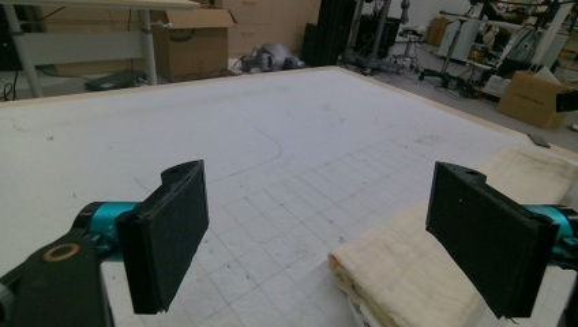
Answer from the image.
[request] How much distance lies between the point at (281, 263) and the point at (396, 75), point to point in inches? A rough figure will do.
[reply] approx. 144 inches
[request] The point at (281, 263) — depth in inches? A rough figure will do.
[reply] approx. 7 inches
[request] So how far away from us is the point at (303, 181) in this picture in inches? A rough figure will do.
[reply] approx. 11 inches
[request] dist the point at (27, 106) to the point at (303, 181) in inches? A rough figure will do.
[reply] approx. 12 inches
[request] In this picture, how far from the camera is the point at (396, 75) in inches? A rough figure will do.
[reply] approx. 136 inches
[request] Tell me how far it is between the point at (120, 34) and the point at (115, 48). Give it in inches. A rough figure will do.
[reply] approx. 3 inches
